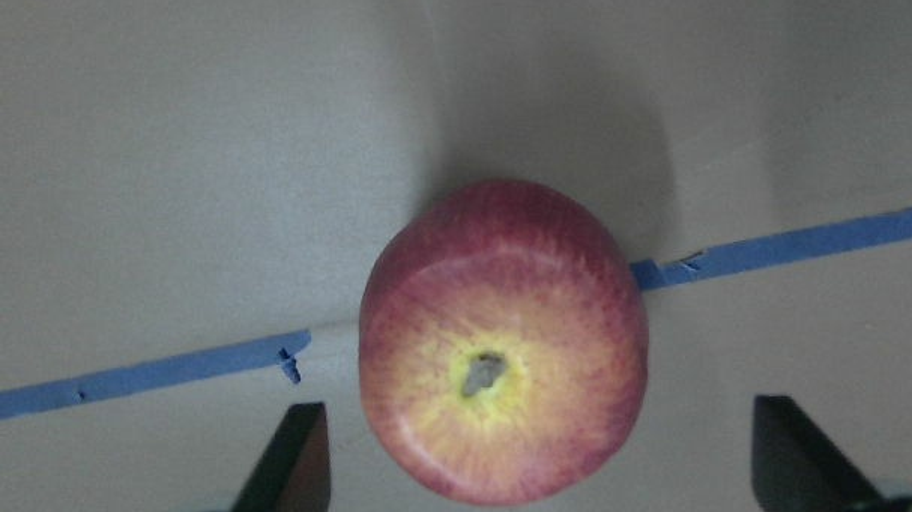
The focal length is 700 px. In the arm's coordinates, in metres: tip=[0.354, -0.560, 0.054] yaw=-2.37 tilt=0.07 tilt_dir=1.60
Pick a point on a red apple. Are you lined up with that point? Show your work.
Red apple: pixel (505, 344)
Spot straight below the gripper: (535, 415)
Error right in the picture ~ -0.007 m
Error up in the picture ~ 0.020 m
Picture right, in the arm's axes = (cos(yaw), sin(yaw)) = (cos(-2.37), sin(-2.37)) = (-0.717, -0.697)
Picture up, in the arm's axes = (-sin(yaw), cos(yaw)) = (0.697, -0.717)
Move = error right * picture right + error up * picture up = -0.007 * (-0.717, -0.697) + 0.020 * (0.697, -0.717) = (0.019, -0.009) m
New position = tip + move = (0.354, -0.560) + (0.019, -0.009) = (0.373, -0.569) m
Distance to move = sqrt(0.019**2 + (-0.009)**2) = 0.021 m
Lined up (within 0.02 m)? 0.021 >= 0.02, so no
